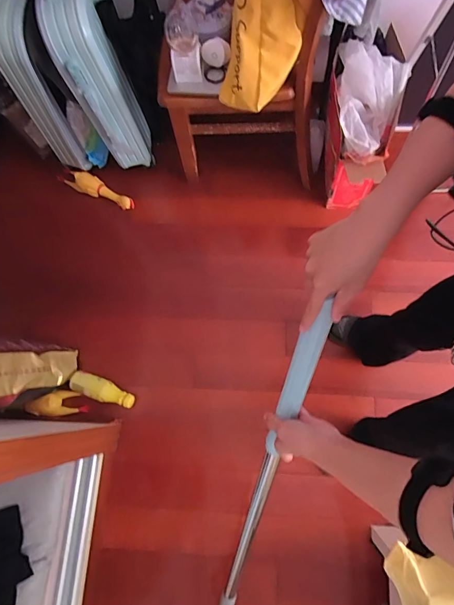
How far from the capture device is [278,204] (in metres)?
1.461

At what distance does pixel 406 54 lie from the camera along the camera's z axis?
123.9 centimetres

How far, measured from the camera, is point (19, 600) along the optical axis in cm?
102.1

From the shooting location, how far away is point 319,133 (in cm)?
126.0

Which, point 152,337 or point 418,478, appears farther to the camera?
point 152,337

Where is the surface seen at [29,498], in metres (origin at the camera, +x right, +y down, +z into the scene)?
(-0.543, 0.540, 1.080)

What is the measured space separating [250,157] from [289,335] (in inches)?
27.86

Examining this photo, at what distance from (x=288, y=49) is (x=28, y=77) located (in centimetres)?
78.1

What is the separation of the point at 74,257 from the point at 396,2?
1.411 metres

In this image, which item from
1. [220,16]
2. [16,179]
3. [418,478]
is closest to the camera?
[418,478]

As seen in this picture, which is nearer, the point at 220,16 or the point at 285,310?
the point at 220,16

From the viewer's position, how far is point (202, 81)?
1084mm

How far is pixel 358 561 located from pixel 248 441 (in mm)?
479

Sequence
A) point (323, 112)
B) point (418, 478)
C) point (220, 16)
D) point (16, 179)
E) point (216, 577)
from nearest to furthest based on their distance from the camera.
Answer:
point (418, 478)
point (220, 16)
point (216, 577)
point (323, 112)
point (16, 179)

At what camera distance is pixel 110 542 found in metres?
1.179

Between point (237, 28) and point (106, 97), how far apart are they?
49.2 cm

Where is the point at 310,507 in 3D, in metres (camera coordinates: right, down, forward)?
(0.257, 0.619, 1.133)

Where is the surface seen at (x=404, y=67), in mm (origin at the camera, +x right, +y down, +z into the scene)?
(514, -680, 1034)

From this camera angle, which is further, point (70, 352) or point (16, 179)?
point (16, 179)

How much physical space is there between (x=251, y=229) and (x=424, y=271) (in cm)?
65.6

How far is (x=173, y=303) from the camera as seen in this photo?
4.643ft

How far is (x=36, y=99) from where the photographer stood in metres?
1.220

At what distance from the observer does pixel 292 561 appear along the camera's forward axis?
44.05 inches
